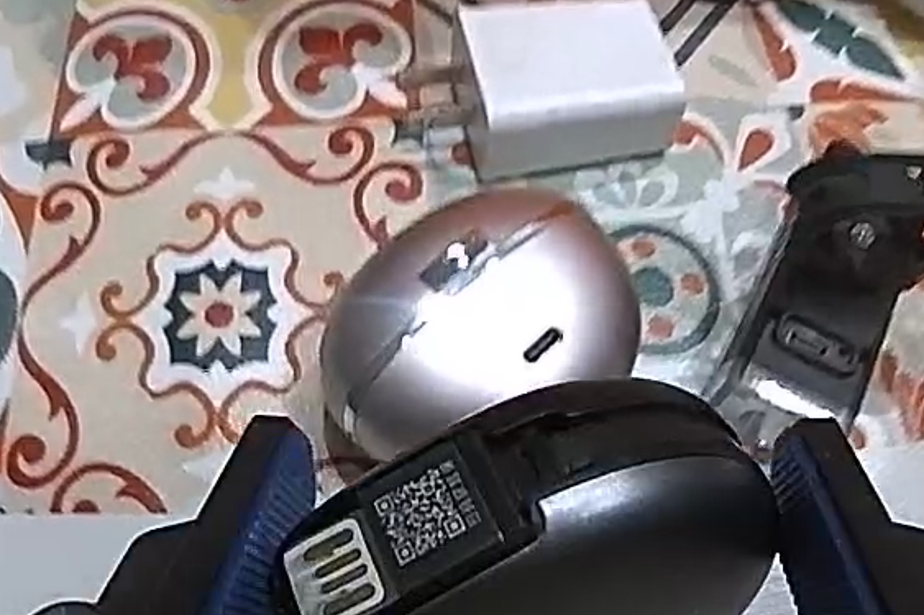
Can you tell me if the white charger block at column 571, row 91 is too wide for a gripper that opens to 3 cm?
[1] Yes
[2] No
=> 1
Looking at the frame, which way is the silver egg-shaped case at column 473, row 325 from the white charger block at column 571, row 91, up or down?
[1] down
[2] up
=> 1
